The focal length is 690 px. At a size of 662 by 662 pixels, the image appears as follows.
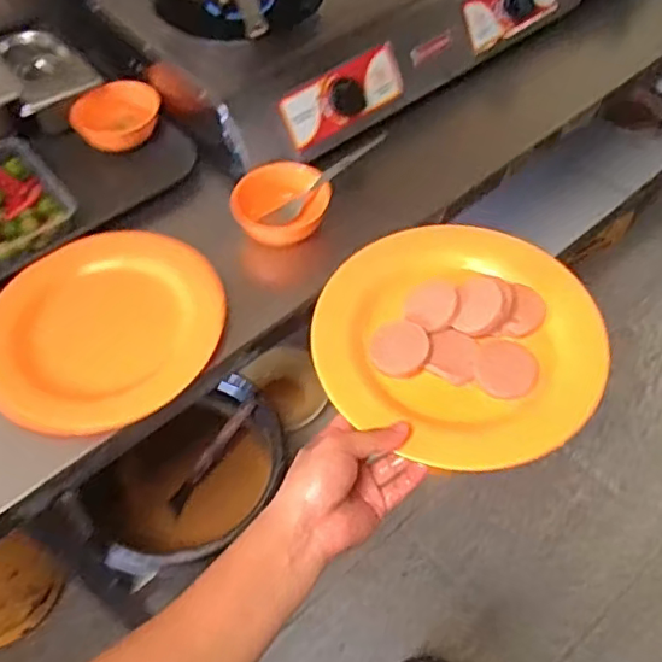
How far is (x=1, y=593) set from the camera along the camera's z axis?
1124 millimetres

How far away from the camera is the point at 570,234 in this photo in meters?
1.381

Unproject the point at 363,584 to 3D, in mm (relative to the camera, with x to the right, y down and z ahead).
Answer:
(64, 503, 1377)

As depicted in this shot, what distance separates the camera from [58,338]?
27.83 inches

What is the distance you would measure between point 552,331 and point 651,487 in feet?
3.466

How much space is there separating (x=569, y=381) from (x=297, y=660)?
3.116ft

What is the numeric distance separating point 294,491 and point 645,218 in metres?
1.586

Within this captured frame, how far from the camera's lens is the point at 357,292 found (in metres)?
0.611

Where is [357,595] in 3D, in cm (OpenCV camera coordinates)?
(5.2, 52.0, 136.6)

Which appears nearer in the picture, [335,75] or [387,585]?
[335,75]

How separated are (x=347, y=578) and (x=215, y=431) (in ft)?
1.893

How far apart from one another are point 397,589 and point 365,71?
38.79 inches

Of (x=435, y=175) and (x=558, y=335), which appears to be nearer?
(x=558, y=335)

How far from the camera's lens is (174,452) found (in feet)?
3.150

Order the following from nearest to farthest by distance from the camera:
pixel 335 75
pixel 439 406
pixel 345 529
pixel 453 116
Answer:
1. pixel 345 529
2. pixel 439 406
3. pixel 335 75
4. pixel 453 116

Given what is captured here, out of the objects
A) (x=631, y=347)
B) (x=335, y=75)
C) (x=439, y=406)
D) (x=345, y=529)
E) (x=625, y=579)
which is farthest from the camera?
(x=631, y=347)

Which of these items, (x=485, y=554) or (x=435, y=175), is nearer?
(x=435, y=175)

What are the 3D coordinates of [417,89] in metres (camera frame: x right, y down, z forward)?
(0.109, -0.302, 0.875)

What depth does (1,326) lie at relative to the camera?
706mm

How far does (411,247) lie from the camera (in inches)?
24.34

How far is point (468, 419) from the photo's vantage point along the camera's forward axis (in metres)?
0.569

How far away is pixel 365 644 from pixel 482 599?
0.794 feet

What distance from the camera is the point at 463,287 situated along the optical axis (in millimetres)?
604
